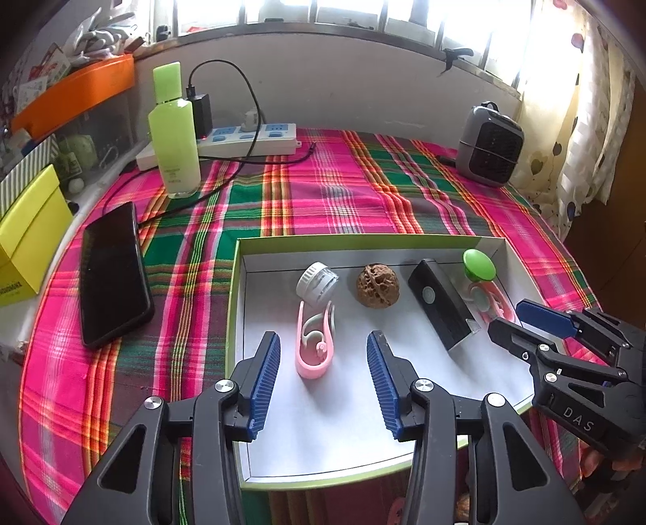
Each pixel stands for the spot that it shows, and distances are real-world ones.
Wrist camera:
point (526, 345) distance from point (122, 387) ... 10.4in
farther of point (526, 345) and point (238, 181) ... point (238, 181)
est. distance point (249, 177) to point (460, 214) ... 10.2in
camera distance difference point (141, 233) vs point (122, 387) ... 3.5in
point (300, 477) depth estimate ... 3.9in
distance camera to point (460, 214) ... 10.3in
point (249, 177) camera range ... 10.7in
